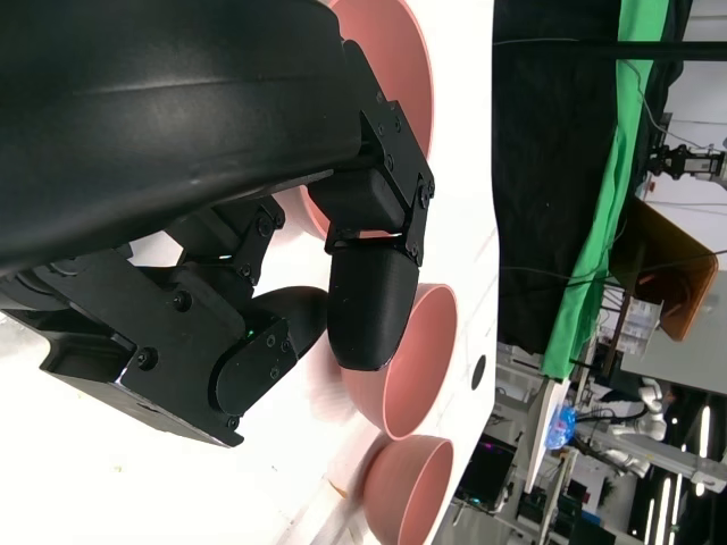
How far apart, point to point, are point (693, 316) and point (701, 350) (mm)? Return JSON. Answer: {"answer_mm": 426}
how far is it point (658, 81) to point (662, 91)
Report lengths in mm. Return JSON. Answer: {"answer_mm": 76}
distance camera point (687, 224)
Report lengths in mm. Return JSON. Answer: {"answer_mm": 1790}
